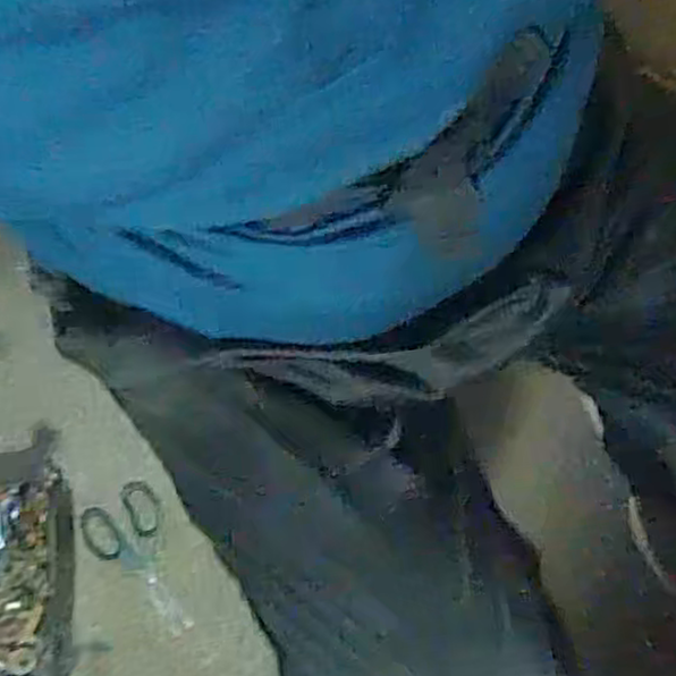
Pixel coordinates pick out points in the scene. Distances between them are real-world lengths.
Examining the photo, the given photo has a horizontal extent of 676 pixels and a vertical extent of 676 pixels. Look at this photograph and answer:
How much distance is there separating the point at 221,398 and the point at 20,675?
21.46 inches

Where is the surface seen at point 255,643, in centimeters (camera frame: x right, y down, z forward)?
(-8.6, 32.1, 86.3)

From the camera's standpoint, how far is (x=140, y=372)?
48.4 cm

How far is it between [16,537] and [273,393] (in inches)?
20.39

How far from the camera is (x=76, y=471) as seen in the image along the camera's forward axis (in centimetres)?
89.9

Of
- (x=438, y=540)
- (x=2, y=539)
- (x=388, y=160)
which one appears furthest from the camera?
(x=2, y=539)

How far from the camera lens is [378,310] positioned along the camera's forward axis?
44.2 centimetres

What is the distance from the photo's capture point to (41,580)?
0.835 meters

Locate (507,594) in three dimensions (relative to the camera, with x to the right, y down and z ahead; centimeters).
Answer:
(8.7, 13.1, 41.2)

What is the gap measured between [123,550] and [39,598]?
0.091 metres

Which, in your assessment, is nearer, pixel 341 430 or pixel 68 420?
pixel 341 430

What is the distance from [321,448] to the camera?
1.462 ft

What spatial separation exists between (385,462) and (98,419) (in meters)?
0.557

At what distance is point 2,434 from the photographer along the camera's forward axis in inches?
35.76

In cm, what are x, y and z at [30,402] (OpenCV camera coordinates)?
(-34.4, 7.1, 92.2)

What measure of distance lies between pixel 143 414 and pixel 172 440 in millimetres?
26

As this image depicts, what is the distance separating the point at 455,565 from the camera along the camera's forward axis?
419 mm

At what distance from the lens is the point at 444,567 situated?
0.419 metres

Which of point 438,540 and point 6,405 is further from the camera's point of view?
point 6,405

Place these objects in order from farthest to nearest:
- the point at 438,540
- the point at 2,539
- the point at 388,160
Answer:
the point at 2,539 → the point at 438,540 → the point at 388,160

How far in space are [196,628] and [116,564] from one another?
0.109 meters

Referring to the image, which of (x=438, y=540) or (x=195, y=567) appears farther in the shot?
(x=195, y=567)

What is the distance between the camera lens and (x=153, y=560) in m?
0.877
